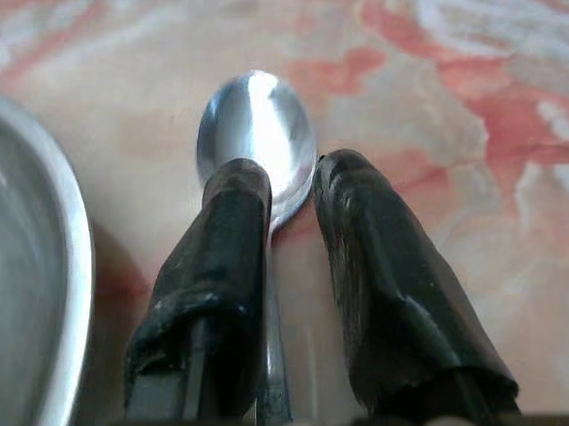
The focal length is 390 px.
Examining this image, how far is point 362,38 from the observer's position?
7.37 inches

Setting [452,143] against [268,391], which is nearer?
[268,391]

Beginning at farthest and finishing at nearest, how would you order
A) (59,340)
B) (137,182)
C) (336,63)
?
(336,63) → (137,182) → (59,340)

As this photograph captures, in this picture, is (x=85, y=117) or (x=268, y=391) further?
(x=85, y=117)

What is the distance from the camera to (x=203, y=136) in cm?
13.8

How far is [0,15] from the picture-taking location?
0.20 metres

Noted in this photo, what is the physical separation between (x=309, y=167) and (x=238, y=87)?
4.2cm

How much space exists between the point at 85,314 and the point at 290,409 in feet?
0.15

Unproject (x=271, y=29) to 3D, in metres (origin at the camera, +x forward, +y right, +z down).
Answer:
(0.192, -0.006, -0.090)

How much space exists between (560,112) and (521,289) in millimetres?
91

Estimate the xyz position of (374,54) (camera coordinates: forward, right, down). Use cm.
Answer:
(17.9, 4.1, -7.2)

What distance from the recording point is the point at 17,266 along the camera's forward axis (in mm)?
102

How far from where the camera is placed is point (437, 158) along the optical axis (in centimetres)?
13.7

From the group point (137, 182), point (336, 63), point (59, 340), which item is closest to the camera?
point (59, 340)

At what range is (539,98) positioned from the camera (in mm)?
159

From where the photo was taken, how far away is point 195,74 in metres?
0.17

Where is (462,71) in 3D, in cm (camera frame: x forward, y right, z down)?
(17.1, 7.8, -6.2)

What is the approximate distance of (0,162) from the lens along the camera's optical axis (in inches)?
4.29

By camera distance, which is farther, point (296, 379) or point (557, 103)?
point (557, 103)

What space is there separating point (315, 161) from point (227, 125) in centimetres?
3.4

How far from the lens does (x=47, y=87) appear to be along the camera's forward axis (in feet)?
0.55

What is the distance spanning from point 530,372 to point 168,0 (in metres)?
0.23

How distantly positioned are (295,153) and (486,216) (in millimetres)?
63
